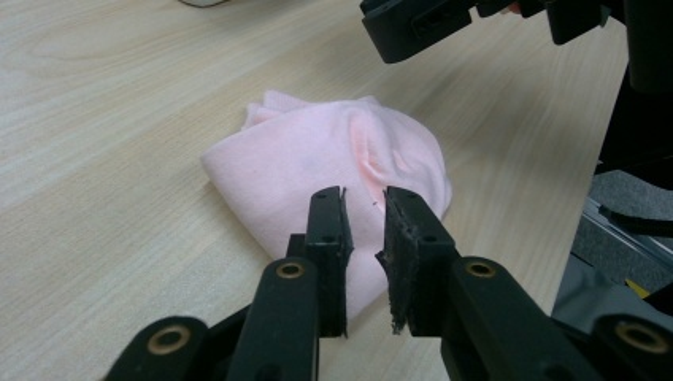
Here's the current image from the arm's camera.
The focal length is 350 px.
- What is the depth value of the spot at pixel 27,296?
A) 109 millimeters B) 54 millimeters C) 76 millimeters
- A)
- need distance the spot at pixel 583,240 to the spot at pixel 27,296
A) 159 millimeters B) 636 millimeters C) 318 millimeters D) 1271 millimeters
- D)
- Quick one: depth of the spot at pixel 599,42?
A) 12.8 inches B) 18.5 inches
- A)
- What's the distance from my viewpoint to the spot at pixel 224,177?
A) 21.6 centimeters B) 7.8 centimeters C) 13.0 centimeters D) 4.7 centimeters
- C)
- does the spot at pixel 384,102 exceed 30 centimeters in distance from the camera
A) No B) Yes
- A)
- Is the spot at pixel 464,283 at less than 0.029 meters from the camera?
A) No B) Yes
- A)
